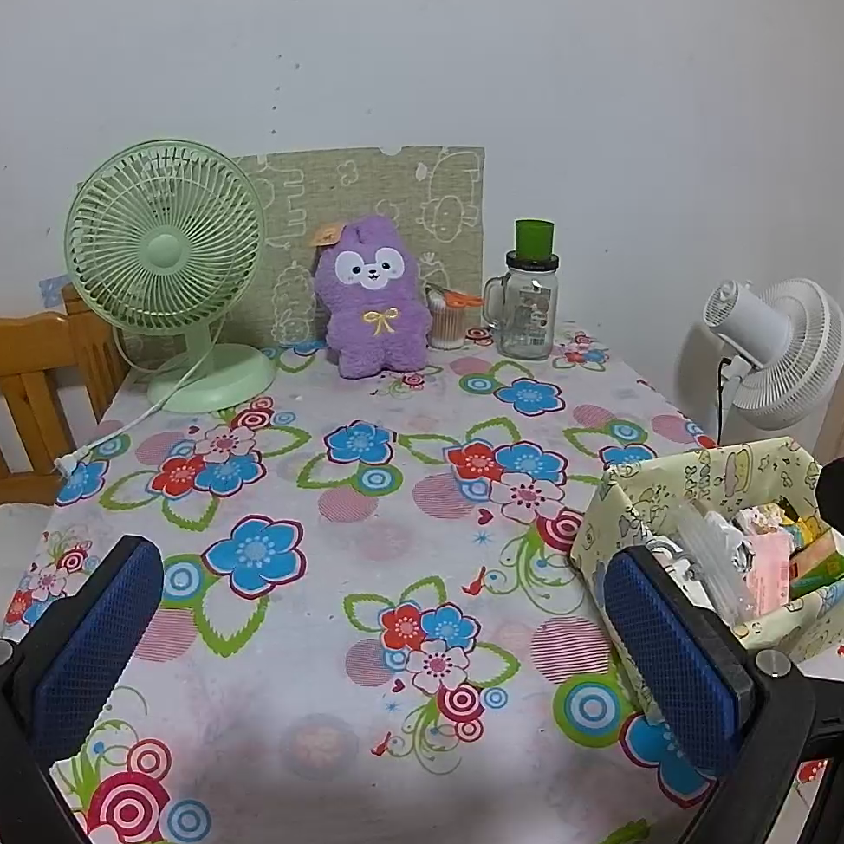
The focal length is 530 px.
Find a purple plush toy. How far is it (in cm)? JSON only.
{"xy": [377, 301], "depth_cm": 68.2}
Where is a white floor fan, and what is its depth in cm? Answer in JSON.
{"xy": [778, 352], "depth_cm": 74.5}
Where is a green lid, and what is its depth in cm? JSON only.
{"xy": [535, 242], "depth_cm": 66.6}
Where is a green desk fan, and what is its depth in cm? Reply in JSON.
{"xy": [167, 269], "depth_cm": 50.8}
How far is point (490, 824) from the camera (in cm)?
21.5
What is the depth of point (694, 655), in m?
0.069
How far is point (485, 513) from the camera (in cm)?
45.5
